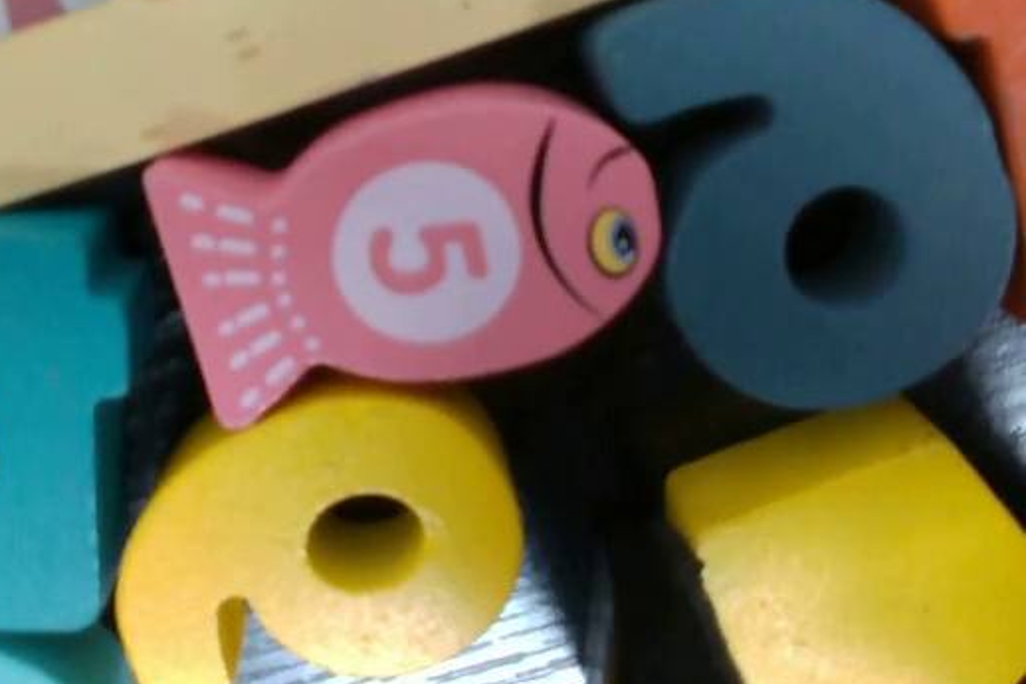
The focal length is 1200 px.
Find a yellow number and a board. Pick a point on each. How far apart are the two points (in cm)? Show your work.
Yellow number: pixel (333, 554), depth ≈ 11.1 cm
Board: pixel (353, 18), depth ≈ 9.6 cm
Offset across the image ≈ 4.6 cm
Depth offset = 11.1 - 9.6 = 1.5 cm
Straight-line distance = sqrt(offset across the image^2 + depth offset^2) = sqrt(4.6^2 + 1.5^2) = 4.8 cm
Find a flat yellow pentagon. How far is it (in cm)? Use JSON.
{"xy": [868, 591], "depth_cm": 10.8}
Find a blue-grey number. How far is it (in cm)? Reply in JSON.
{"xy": [809, 175], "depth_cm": 9.7}
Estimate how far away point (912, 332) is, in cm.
10.1
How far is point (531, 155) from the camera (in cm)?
9.5
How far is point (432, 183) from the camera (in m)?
0.10
